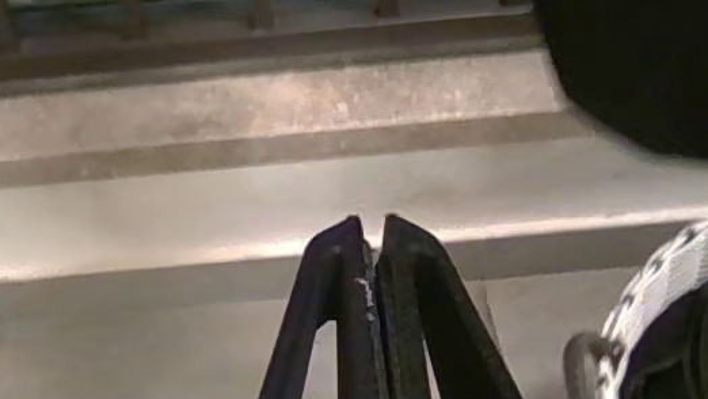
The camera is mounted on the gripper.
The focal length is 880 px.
### how far away is the spot at pixel <701, 225> from the camera in this shot
718 mm.

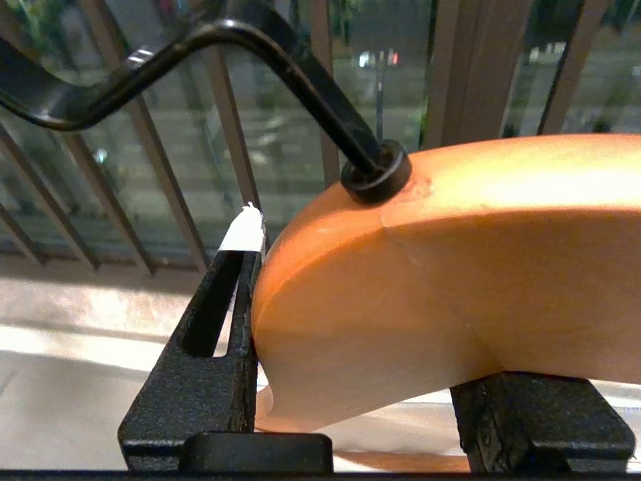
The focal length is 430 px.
### how far away is the spot at pixel <475, 24> from the camera in this shot
435 mm.

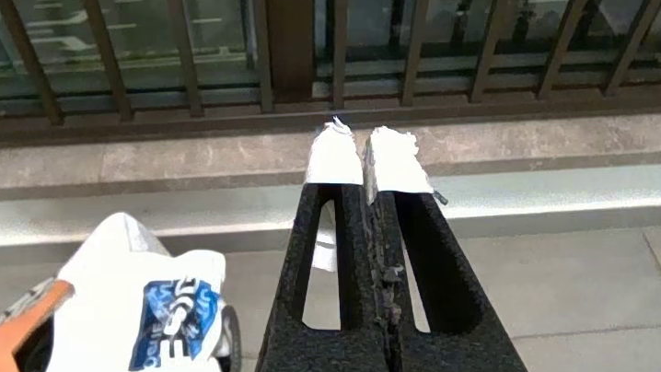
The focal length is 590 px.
### how far away is the spot at pixel <145, 33> from the camera in this shot
983 mm.

